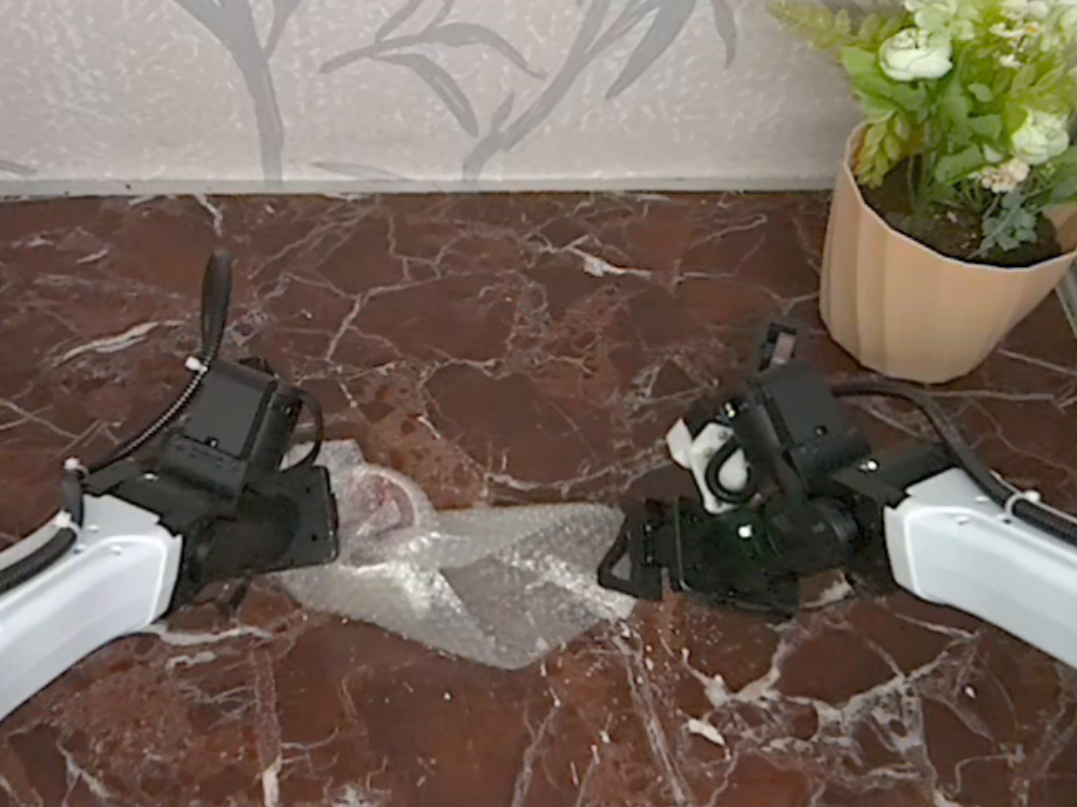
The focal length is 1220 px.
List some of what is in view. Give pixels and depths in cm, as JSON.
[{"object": "white mug red interior", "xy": [379, 508], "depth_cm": 91.8}, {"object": "potted plant terracotta pot", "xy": [963, 186], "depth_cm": 103.5}]
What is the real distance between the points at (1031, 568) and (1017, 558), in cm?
0.9
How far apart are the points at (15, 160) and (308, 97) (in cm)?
31.1
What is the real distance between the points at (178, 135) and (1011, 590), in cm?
87.8
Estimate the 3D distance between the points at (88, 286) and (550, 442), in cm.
46.1
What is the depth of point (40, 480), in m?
1.020
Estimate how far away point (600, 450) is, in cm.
103.9
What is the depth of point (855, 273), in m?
1.014
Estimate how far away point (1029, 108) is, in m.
0.862
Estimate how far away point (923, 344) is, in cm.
102.4
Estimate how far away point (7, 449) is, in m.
1.040
